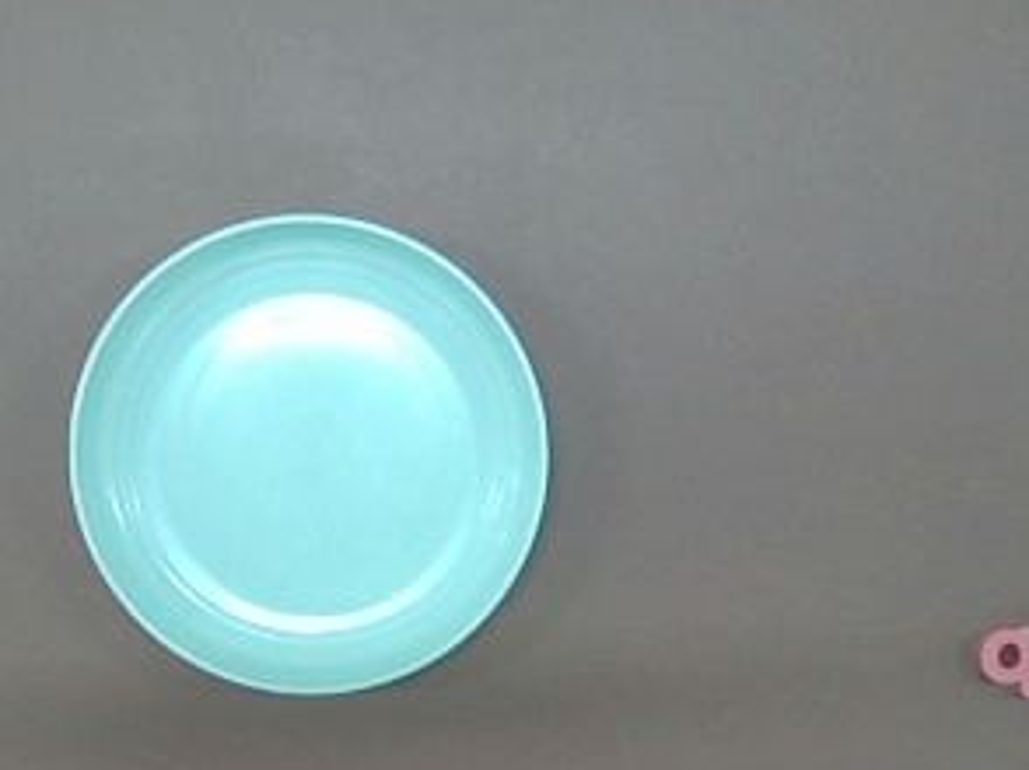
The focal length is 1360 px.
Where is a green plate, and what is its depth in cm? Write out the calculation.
Pixel: (309, 425)
Opposite edges: (71, 455), (547, 455)
Apparent span = 547 - 71 = 476 px
Actual span ≈ 19.7 cm
Distance from the camera = focal length * actual span / apparent span = 1360 * 19.7 / 476 = 56.3 cm
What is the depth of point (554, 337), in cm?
57.9
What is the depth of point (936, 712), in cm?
60.0
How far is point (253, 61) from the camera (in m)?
0.564
